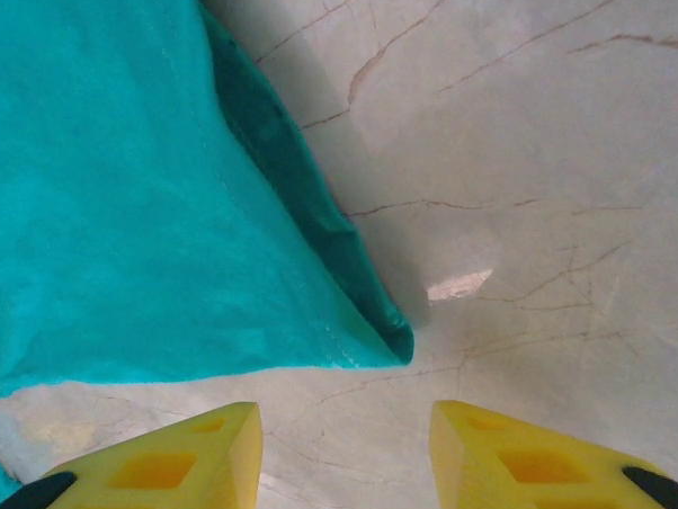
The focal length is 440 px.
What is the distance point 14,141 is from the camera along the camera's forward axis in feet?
0.414

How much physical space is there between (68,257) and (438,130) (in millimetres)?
127

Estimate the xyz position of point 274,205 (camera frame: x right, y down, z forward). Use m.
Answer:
(-0.014, -0.011, 0.096)

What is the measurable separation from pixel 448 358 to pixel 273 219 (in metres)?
0.052

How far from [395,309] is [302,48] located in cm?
5.9

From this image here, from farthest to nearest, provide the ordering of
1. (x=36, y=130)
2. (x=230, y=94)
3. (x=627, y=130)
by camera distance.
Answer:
1. (x=36, y=130)
2. (x=230, y=94)
3. (x=627, y=130)

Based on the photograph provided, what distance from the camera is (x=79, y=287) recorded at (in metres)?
0.151

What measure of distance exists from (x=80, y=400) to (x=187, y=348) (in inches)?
4.40

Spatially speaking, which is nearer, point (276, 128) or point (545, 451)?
point (545, 451)

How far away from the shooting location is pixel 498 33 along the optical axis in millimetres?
68

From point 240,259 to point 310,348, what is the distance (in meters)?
0.030

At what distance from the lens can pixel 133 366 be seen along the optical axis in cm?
16.1

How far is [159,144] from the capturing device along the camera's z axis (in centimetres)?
10.3

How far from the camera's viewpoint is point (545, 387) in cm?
9.6

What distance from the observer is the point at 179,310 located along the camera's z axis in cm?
13.4

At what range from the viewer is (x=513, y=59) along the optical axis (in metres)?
0.069

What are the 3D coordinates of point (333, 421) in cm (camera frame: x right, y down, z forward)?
(-0.2, 5.1, 13.5)

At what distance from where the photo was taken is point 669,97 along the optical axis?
6.3 centimetres

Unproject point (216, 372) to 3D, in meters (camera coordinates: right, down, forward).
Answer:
(-0.039, 0.038, 0.142)

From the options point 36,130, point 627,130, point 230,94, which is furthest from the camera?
point 36,130

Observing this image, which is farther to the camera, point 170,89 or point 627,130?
point 170,89

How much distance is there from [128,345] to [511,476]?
13.6cm

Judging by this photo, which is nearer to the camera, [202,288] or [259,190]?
[259,190]
